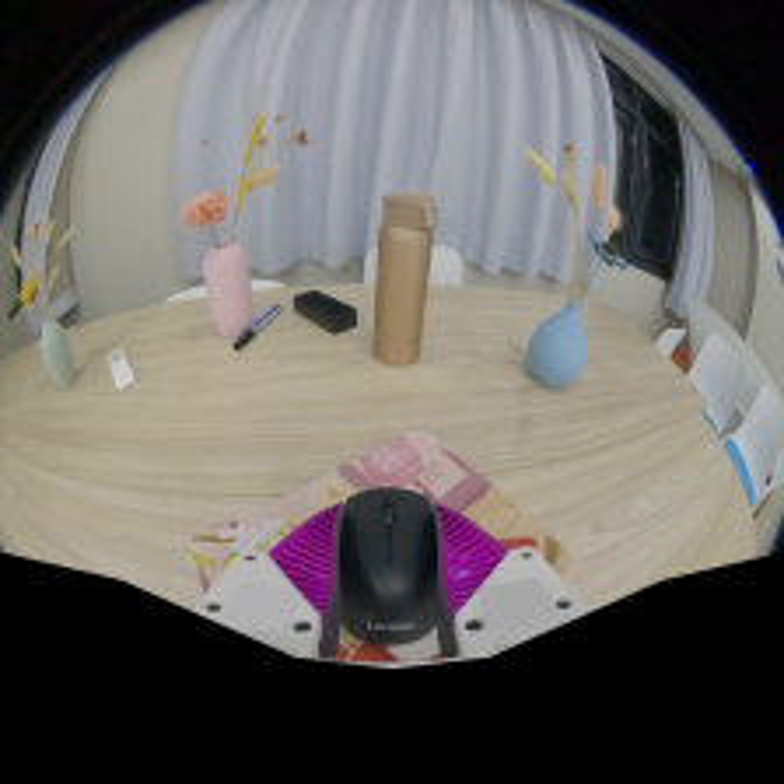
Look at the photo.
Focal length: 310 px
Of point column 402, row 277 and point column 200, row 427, point column 200, row 427 is lower.
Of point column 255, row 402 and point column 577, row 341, point column 577, row 341 is higher.
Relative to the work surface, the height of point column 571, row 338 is 8 centimeters.
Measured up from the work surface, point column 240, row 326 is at 2 centimeters.
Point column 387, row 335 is 4 centimeters above the work surface.
